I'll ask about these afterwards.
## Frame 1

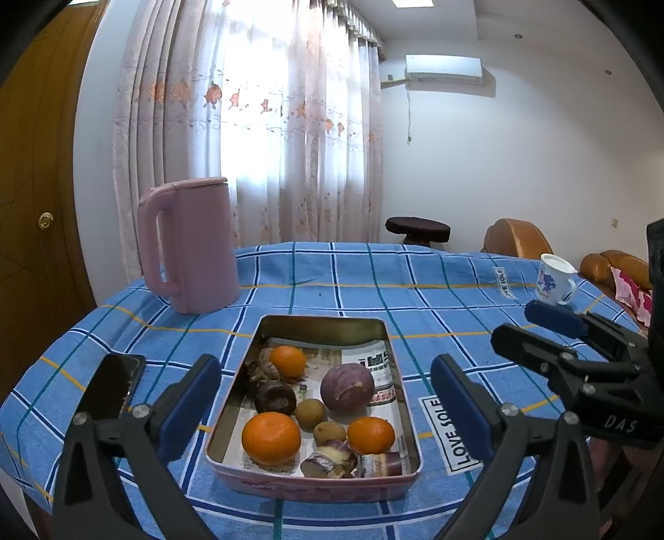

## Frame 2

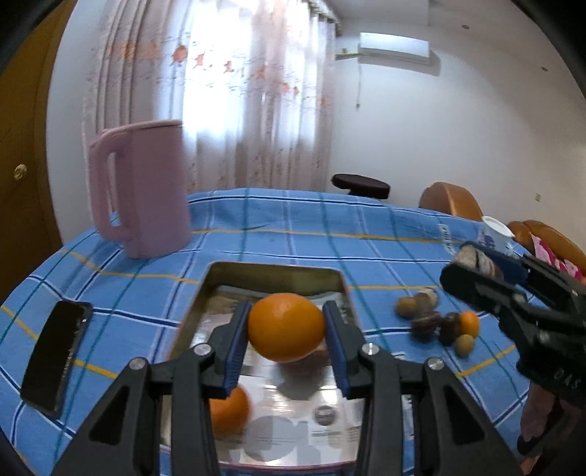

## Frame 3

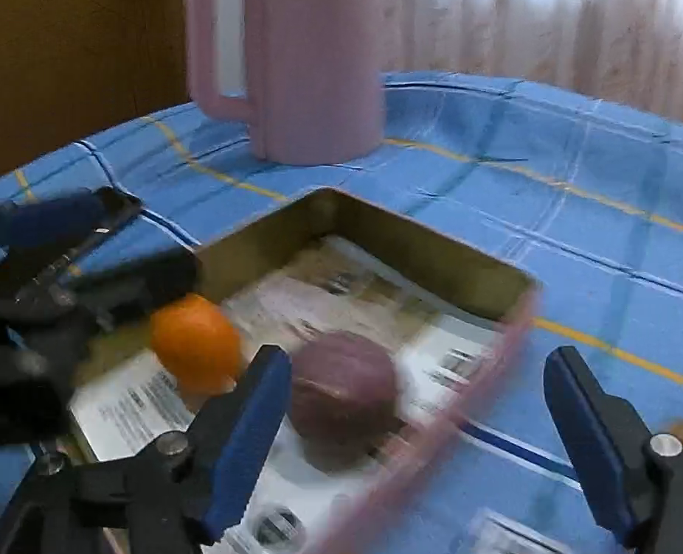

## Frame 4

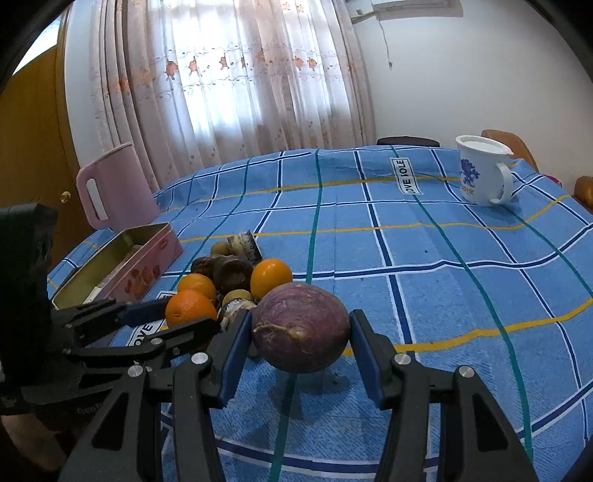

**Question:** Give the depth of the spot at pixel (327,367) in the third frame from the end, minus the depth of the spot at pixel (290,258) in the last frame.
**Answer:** -0.058 m

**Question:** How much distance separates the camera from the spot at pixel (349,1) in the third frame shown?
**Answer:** 0.325 m

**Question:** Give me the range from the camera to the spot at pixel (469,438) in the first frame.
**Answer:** 0.065 m

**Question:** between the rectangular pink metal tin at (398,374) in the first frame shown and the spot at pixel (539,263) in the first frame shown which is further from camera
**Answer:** the spot at pixel (539,263) in the first frame shown

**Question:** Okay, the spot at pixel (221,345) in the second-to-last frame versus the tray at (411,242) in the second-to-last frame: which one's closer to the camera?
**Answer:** the spot at pixel (221,345) in the second-to-last frame

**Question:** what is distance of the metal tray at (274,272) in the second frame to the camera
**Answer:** 0.249 m

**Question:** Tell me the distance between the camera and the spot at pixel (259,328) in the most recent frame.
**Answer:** 0.097 m

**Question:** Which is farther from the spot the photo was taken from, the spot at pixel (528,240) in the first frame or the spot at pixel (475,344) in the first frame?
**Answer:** the spot at pixel (528,240) in the first frame

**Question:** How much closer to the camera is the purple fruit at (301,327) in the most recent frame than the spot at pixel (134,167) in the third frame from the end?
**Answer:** 0.156 m

